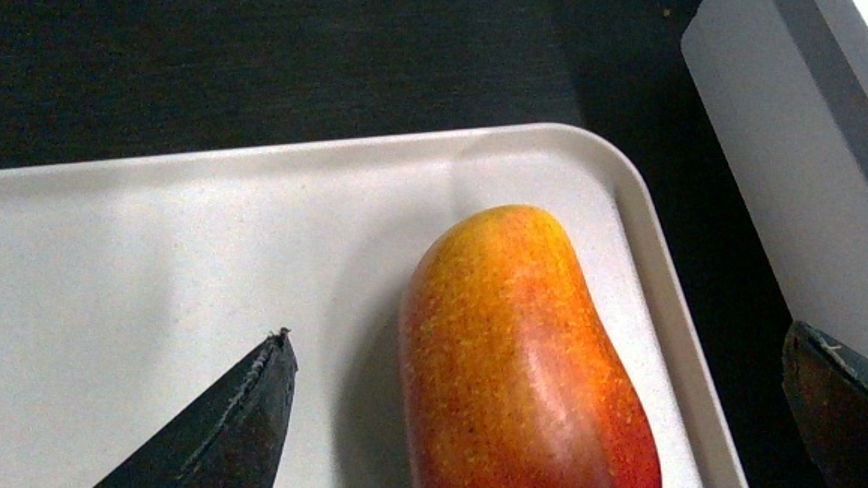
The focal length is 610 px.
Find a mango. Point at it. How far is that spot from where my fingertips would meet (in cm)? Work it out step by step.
Where the fingertips would meet: at (538, 348), depth ≈ 10.0 cm
Mango: at (521, 388), depth ≈ 12.8 cm
Ahead = object depth − fingertip depth = 12.8 − 10.0 = 2.8 cm
Right of the fingertips ≈ -0.1 cm
Down from the fingertips ≈ 1.5 cm
Total distance = √(ahead² + right² + down²) = √(2.8² + (-0.1)² + 1.5²) = 3.2 cm
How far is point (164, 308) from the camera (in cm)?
18.5
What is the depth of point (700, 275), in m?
0.215
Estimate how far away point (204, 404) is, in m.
0.080
